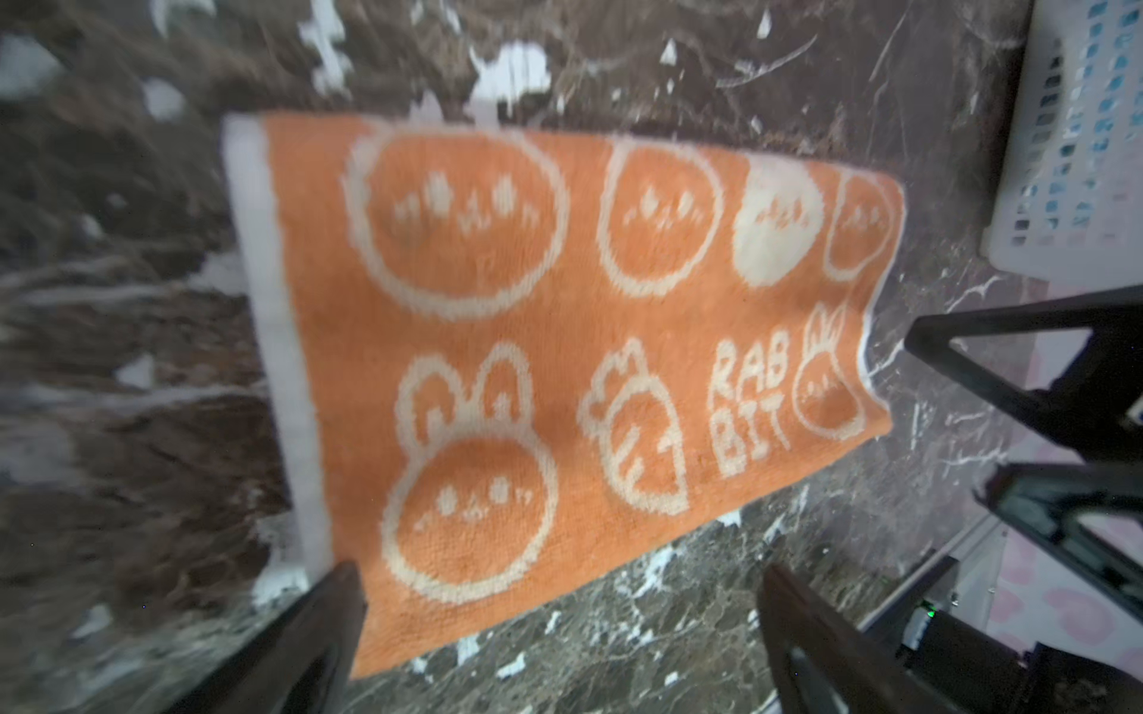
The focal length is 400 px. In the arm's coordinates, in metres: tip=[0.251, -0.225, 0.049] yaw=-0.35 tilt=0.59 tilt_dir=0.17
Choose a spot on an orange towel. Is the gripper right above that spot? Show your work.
Orange towel: pixel (565, 323)
Where the gripper would land: (507, 529)
Offset right in the picture ≈ 0.020 m
Offset up in the picture ≈ 0.055 m
Picture right, in the arm's axes = (cos(yaw), sin(yaw)) = (cos(-0.35), sin(-0.35)) = (0.939, -0.343)
Picture up, in the arm's axes = (-sin(yaw), cos(yaw)) = (0.343, 0.939)
Move = offset right × picture right + offset up × picture up = 0.020 × (0.939, -0.343) + 0.055 × (0.343, 0.939) = (0.038, 0.045) m
Goal = tip + move = (0.251, -0.225) + (0.038, 0.045) = (0.289, -0.180) m
Distance to move = √(0.038² + 0.045²) = 0.059 m
Lined up (within 0.02 m)? 0.059 ≥ 0.02, so no
